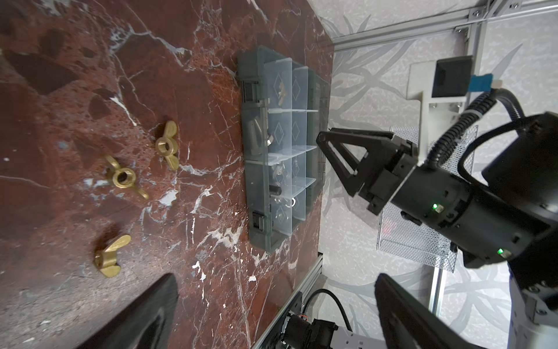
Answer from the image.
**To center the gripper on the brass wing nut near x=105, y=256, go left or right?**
left

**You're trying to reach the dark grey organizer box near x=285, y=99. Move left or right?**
right

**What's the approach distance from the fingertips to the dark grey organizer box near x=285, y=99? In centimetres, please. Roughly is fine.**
27

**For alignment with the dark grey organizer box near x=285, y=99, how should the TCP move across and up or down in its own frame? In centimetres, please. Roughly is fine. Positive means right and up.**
(1, 4)

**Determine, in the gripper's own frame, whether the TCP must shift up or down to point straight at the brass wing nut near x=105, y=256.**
down

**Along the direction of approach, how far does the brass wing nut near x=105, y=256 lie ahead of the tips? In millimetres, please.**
55

